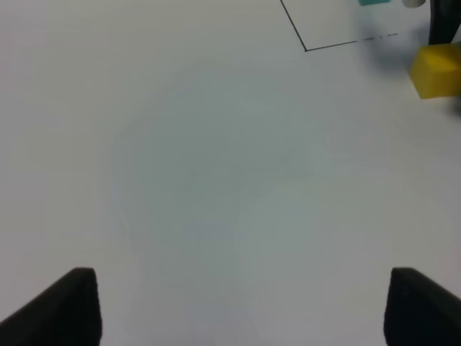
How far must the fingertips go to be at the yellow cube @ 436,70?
About 16.8 in

